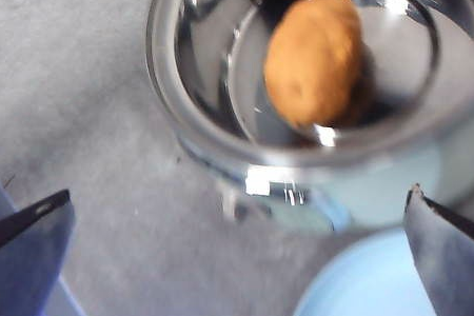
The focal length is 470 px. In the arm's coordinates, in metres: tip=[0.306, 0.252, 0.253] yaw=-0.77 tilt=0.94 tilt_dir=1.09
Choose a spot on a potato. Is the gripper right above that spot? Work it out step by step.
Potato: at (314, 59)
Spot straight below the gripper: (361, 309)
Offset right in the image ≈ 0.002 m
Offset up in the image ≈ 0.133 m
Image right, in the arm's axes = (cos(yaw), sin(yaw)) = (cos(-0.77), sin(-0.77)) = (0.718, -0.696)
Image up, in the arm's axes = (-sin(yaw), cos(yaw)) = (0.696, 0.718)
Move = offset right × image right + offset up × image up = 0.002 × (0.718, -0.696) + 0.133 × (0.696, 0.718) = (0.094, 0.094) m
New position = tip + move = (0.306, 0.252) + (0.094, 0.094) = (0.400, 0.346) m
Length of the move = √(0.094² + 0.094²) = 0.133 m
Lined up (within 0.02 m)? 0.133 ≥ 0.02, so no
